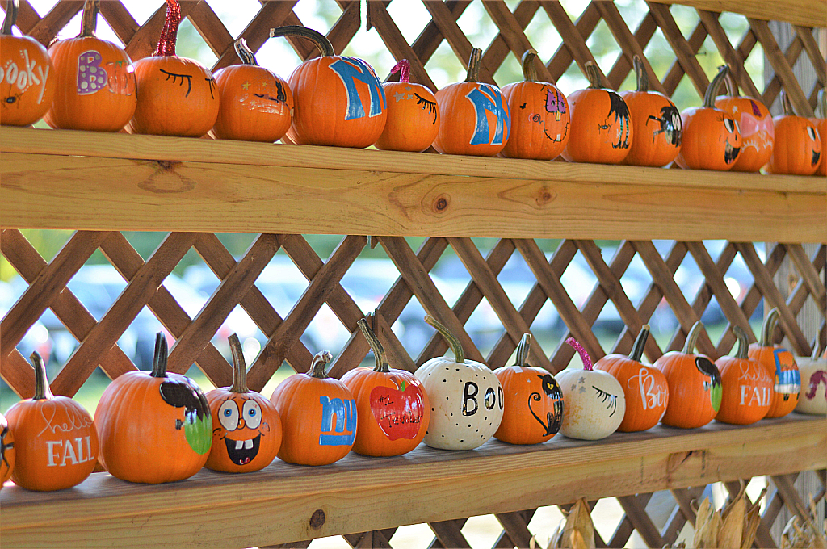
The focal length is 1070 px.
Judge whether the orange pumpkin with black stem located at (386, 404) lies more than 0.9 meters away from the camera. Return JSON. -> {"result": true}
